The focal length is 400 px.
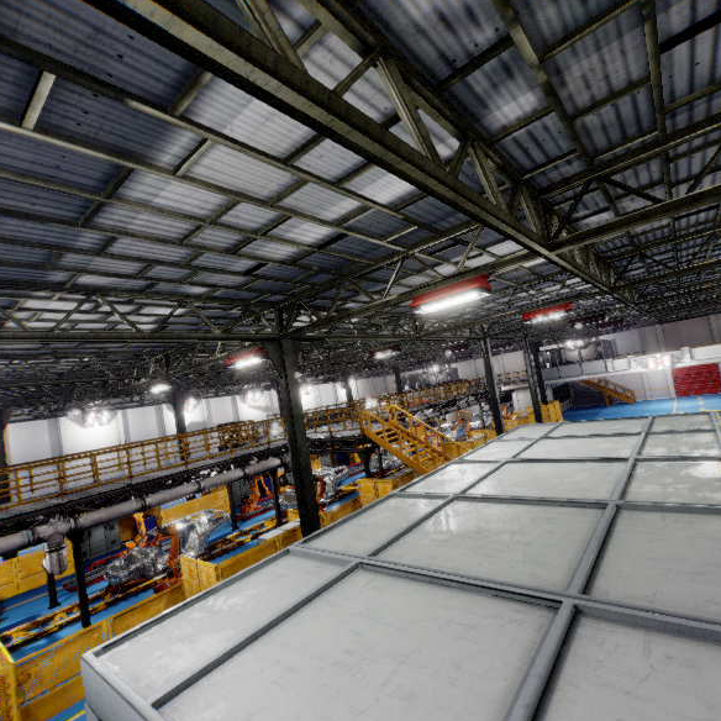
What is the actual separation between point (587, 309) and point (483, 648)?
28882 millimetres

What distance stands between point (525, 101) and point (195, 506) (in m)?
24.6

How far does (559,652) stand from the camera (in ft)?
7.13

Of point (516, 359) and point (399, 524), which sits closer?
point (399, 524)

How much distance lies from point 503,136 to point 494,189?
0.64m

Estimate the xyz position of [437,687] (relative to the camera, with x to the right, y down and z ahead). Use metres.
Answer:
(0.42, 1.77, 2.08)

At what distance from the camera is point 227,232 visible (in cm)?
689

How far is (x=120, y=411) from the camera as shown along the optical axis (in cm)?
3551

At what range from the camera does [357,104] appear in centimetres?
433

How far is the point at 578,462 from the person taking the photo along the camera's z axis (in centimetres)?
605

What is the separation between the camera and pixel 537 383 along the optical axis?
3931cm

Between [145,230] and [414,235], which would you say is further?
[414,235]

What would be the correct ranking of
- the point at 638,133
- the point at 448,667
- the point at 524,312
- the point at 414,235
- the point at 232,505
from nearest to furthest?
1. the point at 448,667
2. the point at 638,133
3. the point at 414,235
4. the point at 524,312
5. the point at 232,505

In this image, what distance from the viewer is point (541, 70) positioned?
4.14 metres

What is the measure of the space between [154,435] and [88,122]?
38.5 metres

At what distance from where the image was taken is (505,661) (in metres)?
2.18

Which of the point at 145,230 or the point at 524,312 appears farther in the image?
the point at 524,312

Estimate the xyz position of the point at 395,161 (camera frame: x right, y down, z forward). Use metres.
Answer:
(0.30, -1.69, 3.39)

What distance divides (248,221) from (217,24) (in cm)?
461

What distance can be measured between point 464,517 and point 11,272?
8466 mm

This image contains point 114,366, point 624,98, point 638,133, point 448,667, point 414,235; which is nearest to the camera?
point 448,667

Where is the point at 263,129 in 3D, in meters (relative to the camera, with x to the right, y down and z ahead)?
(-1.07, -2.57, 4.49)

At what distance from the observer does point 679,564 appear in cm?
282
